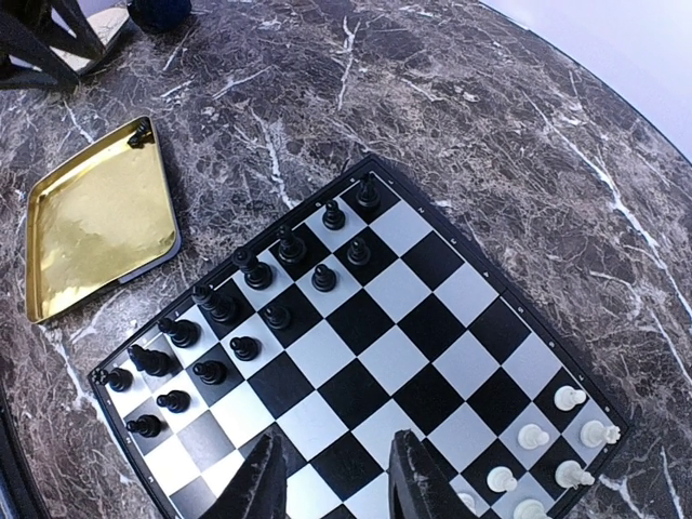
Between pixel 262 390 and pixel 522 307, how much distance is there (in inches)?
6.87

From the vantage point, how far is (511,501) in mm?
173

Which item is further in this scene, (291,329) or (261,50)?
(261,50)

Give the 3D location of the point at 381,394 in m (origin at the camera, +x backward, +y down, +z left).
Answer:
(-0.209, 0.079, -0.027)

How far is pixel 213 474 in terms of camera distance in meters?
0.20

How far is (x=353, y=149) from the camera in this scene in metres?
0.30

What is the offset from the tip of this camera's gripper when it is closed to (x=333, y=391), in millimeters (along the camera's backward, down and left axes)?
(-118, 27, 2)

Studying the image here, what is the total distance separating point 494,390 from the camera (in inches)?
7.97

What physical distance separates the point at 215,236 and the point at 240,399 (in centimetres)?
12.9

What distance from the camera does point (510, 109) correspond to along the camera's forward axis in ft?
1.00

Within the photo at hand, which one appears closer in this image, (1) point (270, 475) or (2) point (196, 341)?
(1) point (270, 475)

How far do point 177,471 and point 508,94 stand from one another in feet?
1.38

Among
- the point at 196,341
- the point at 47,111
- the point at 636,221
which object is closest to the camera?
the point at 196,341

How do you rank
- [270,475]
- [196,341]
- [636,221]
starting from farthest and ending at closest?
[636,221] → [196,341] → [270,475]

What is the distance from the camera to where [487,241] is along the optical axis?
0.26 meters

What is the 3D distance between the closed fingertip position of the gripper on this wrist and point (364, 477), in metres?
0.12

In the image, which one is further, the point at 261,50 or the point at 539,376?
the point at 261,50

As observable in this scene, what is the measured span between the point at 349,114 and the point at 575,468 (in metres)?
0.33

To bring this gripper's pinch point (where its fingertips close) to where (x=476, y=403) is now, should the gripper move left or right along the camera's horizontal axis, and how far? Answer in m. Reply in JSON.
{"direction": "right", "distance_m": 0.084}

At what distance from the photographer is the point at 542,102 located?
0.31 metres

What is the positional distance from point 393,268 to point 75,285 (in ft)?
0.89

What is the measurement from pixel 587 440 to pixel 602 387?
0.04 metres

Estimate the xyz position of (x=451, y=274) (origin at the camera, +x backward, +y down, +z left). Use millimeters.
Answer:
(-234, 9, -75)

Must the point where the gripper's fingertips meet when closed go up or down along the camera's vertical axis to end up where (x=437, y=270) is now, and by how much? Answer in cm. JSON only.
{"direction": "up", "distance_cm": 4.5}

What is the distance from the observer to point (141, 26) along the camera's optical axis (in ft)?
1.30

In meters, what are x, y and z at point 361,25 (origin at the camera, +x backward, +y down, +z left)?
(-0.374, -0.274, -0.030)

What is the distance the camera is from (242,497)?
6.2 centimetres
